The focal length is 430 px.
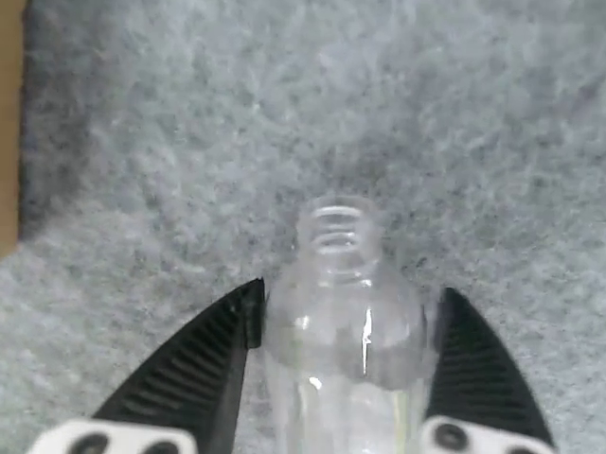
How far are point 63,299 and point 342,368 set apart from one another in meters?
0.092

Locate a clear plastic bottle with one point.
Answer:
(337, 321)

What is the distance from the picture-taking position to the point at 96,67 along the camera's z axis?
0.361 ft

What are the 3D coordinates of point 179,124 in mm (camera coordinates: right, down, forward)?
(-36, -28, 116)

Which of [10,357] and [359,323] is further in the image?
[10,357]

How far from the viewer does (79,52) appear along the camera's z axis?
10.8 cm

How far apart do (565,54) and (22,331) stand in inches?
7.18

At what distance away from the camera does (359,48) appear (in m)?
0.107

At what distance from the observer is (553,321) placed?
13.6 centimetres

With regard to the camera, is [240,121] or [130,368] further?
[130,368]

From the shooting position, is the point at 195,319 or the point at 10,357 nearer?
the point at 195,319

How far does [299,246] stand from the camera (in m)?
0.122

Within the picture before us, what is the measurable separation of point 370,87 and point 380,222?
1.48 inches

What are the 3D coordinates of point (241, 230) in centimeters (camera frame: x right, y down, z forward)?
(-2.1, 0.1, 12.7)

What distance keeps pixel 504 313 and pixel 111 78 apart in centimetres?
13.3

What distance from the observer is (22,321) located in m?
0.143

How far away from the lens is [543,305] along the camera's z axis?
5.27 inches

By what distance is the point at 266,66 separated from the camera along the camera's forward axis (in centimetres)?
11.1
